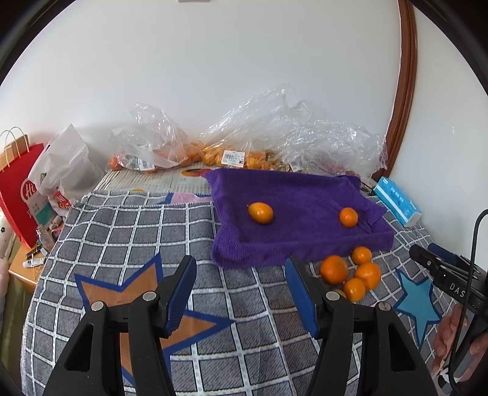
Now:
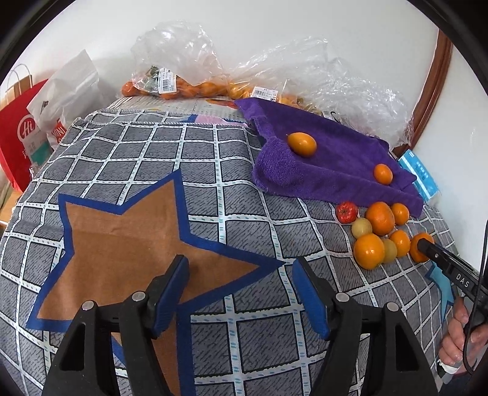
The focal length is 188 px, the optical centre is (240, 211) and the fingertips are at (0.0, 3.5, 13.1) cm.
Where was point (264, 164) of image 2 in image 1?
[219, 248]
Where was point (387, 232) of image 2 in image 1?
[340, 282]
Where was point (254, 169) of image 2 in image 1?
[212, 252]
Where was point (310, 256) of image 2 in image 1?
[256, 315]
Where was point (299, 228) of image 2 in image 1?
[249, 294]
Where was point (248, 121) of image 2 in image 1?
[213, 199]
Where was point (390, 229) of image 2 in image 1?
[342, 279]
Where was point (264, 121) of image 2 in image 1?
[223, 201]
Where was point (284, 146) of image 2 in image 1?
[232, 233]
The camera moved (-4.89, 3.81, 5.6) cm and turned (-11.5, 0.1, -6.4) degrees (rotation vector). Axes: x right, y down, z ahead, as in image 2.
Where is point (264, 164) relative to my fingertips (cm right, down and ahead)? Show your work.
In image 1: (219, 248)
Lens distortion: small
With the camera's turn undone = (219, 248) rotated by (11.5, -0.1, 6.4) degrees = (217, 207)
Disparity in x = 217 - 264 = -47 px
Pixels from centre = 217 - 240 = -23 px
Depth = (focal length * move right - pixels from centre * move ahead) / disparity = (188 * (-4.89) - (-23) * 5.6) / (-47) = (-919.32 - (-128.8)) / (-47) = -790.52 / (-47) = 16.8 cm
Right of the camera = (x - centre x) * depth / focal length = (264 - 240) * 16.8 / 188 = 2.1 cm
Down from the camera = (y - centre y) * depth / focal length = (164 - 211) * 16.8 / 188 = -4.2 cm
Offset = (right, down, depth) - fingertips = (2.1, -4.2, 16.8) - (0.0, 3.5, 13.1) = (2.1, -7.7, 3.7) cm
Would the fingertips close on that exact spot? no
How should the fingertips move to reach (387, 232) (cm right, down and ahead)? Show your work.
In image 1: (340, 282)
Lens distortion: too large to triangulate
Depth by eye ≈ 16.7 cm
Right of the camera ≈ 16.9 cm
Down from the camera ≈ 2.4 cm
Offset = (right, down, depth) - fingertips = (16.9, 2.4, 16.7) - (0.0, 3.5, 13.1) = (16.9, -1.1, 3.6) cm
Would the fingertips close on that exact spot? no
